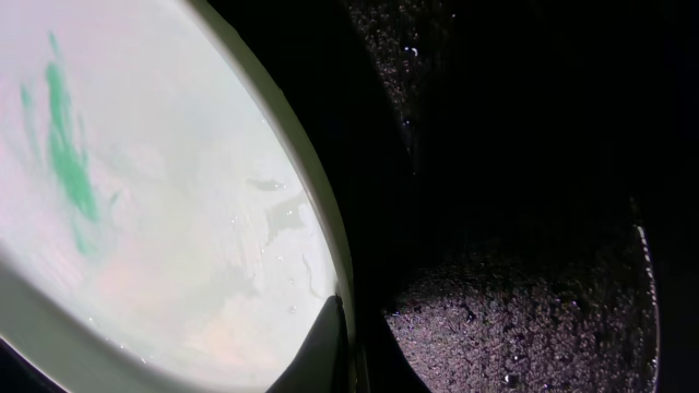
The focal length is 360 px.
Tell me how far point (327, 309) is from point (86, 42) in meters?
0.103

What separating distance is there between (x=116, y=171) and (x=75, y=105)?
0.96 inches

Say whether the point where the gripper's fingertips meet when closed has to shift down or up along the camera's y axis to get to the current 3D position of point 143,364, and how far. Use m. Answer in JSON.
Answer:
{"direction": "down", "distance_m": 0.046}

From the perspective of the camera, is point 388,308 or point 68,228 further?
point 68,228

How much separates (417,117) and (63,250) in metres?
0.172

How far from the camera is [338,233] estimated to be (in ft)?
0.302

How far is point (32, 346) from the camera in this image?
0.178 m

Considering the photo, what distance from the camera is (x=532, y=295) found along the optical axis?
0.083m

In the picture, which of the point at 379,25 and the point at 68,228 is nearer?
the point at 379,25

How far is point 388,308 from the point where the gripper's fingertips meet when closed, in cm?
1.3

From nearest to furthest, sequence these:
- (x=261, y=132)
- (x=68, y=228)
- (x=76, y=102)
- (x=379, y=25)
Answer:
(x=379, y=25) → (x=261, y=132) → (x=76, y=102) → (x=68, y=228)

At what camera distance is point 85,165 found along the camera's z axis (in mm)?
128

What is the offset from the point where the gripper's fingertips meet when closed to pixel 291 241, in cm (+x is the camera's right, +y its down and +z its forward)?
(-1.6, -2.1, 0.8)

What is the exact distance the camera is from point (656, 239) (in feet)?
0.222

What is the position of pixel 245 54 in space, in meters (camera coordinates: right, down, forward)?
(-0.024, -0.034, 0.085)

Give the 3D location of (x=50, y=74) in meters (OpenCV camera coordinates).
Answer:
(-0.096, -0.039, 0.114)

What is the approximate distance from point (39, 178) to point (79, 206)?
21 mm

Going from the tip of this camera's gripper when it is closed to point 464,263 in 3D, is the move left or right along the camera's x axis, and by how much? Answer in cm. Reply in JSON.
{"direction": "right", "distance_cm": 2.9}

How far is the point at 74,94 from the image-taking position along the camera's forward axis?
0.114 metres

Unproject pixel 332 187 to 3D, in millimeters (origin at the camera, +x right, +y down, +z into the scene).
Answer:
(-3, -2, 90)

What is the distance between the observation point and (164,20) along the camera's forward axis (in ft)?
0.291

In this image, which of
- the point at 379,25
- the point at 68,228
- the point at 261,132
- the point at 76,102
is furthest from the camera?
the point at 68,228

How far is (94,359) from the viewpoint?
17.6 centimetres

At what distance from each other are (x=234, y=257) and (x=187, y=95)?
0.171 ft

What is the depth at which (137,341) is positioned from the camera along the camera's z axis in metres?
0.166

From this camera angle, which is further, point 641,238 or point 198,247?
point 198,247

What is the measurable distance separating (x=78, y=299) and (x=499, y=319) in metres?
0.190
